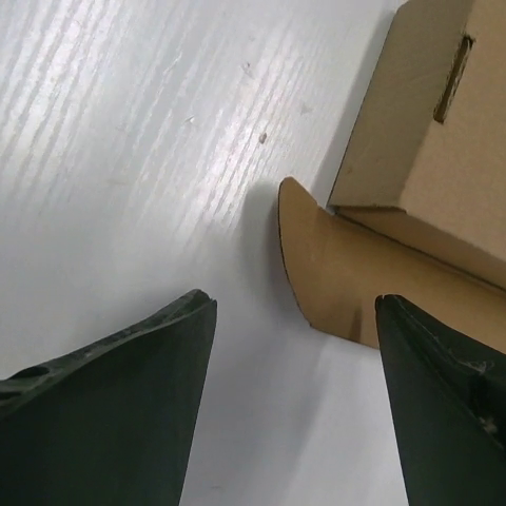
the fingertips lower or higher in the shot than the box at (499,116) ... lower
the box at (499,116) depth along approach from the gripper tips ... 4 cm
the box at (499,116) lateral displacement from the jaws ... right 7 cm
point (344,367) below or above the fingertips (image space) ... below
